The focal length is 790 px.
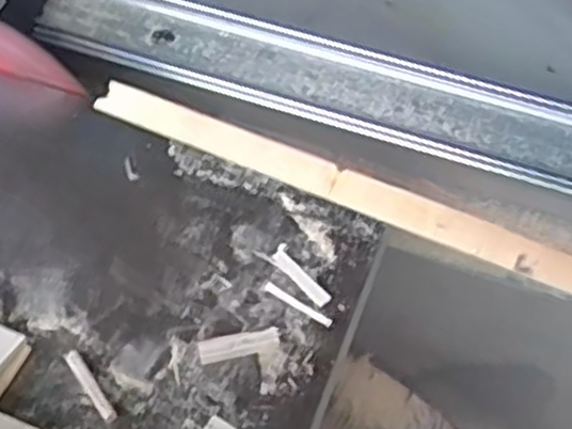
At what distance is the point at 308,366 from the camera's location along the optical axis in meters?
0.685

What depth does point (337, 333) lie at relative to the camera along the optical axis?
70.3 centimetres

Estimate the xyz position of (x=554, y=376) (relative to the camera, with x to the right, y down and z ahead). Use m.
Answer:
(0.386, 0.232, 1.130)

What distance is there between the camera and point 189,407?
658 millimetres

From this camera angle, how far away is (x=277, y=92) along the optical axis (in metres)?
1.007

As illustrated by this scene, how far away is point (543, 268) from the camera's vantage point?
17.35 inches

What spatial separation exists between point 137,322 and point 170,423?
100 millimetres

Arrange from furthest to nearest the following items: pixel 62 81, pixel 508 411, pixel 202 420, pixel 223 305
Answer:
pixel 508 411 > pixel 62 81 > pixel 223 305 > pixel 202 420

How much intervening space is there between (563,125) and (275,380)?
54.1cm

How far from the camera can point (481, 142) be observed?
38.17 inches

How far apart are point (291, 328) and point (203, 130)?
0.800 feet

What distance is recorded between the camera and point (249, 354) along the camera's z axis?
0.686m

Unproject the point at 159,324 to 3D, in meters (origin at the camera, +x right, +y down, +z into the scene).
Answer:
(-0.112, 0.098, 0.705)

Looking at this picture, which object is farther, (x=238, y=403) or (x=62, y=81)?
(x=62, y=81)

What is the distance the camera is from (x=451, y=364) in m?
1.217

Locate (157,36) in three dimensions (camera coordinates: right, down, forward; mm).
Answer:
(-175, -241, 1080)

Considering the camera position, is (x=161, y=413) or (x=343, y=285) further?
(x=343, y=285)

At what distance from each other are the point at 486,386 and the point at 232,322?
65.6cm

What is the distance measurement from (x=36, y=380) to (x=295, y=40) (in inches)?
23.00

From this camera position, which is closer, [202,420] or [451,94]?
[202,420]

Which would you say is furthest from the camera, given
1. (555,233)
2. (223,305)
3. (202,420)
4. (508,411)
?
(508,411)

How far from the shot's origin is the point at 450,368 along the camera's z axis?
4.028 ft

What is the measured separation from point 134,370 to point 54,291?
0.112 m
